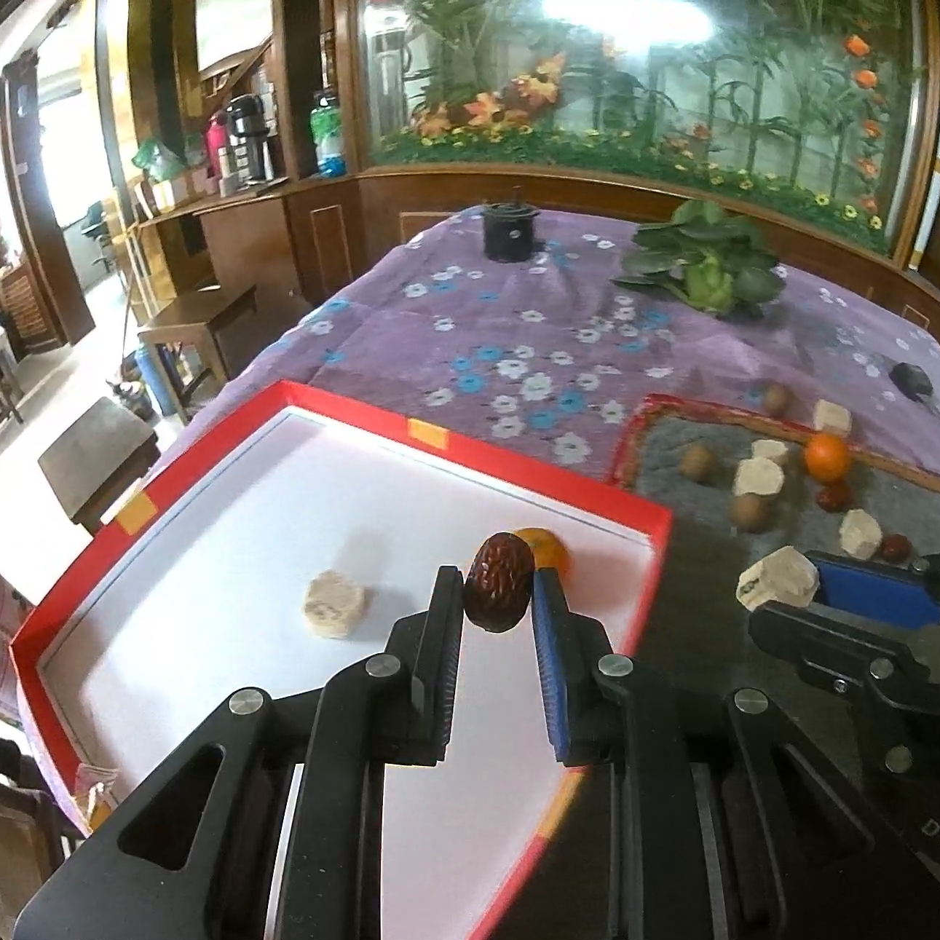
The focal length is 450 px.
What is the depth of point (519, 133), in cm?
105.8
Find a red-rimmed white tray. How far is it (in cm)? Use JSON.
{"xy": [178, 609], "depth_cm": 18.3}
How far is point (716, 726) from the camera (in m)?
0.065
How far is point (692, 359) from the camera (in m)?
0.335
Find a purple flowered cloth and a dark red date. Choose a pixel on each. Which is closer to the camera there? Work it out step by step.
Purple flowered cloth: pixel (538, 360), depth ≈ 34.6 cm
Dark red date: pixel (498, 586), depth ≈ 12.1 cm
Compare the depths: 12.1 < 34.6
Closer: dark red date
